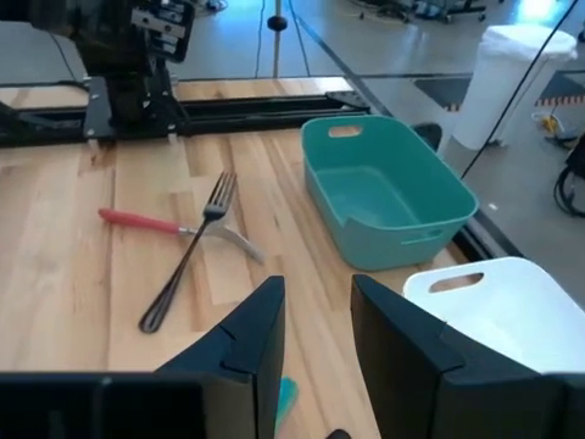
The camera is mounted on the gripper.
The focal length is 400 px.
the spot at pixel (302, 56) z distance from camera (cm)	302
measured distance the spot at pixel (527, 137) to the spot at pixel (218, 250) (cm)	258
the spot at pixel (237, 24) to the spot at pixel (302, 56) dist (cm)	84
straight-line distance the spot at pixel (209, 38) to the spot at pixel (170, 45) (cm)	312
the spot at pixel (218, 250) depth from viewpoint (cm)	43
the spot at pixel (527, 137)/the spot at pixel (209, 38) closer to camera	spot at pixel (527, 137)
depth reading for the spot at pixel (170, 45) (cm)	37
